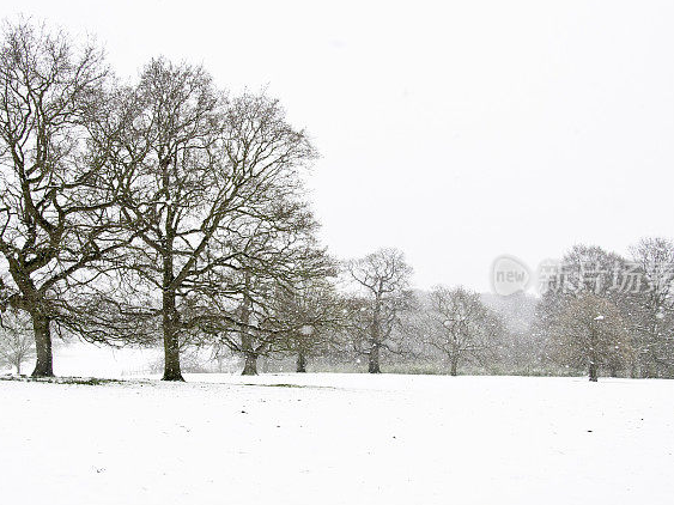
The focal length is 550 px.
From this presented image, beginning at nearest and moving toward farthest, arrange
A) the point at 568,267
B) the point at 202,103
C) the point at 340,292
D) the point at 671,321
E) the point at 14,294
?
the point at 14,294 → the point at 202,103 → the point at 340,292 → the point at 671,321 → the point at 568,267

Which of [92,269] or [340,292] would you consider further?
[340,292]

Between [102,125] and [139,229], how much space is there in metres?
4.07

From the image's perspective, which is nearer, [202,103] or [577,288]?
[202,103]

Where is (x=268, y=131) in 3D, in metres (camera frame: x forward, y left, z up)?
(21.95, 2.72, 4.81)

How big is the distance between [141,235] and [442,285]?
134 feet

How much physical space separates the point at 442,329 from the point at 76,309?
42.3m

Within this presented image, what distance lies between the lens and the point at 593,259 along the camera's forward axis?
186ft

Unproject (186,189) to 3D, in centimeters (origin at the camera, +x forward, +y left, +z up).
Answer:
(2021, 562, 234)

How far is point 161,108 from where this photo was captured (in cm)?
2025

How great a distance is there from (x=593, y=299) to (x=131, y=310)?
33.9 meters

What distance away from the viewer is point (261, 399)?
1630cm

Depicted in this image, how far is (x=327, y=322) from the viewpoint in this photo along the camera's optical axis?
22.1 m

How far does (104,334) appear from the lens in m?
19.1

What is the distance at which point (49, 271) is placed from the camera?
19168 mm

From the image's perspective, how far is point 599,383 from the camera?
35229 mm

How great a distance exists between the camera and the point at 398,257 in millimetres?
47494

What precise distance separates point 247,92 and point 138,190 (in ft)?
20.5

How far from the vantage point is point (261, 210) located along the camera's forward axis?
71.1 feet

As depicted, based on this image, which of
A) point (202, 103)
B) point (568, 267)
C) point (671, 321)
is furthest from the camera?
point (568, 267)

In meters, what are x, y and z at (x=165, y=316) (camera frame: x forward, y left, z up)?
(19.83, 6.33, -2.37)

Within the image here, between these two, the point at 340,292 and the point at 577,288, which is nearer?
the point at 340,292

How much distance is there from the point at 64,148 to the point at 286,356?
509 inches
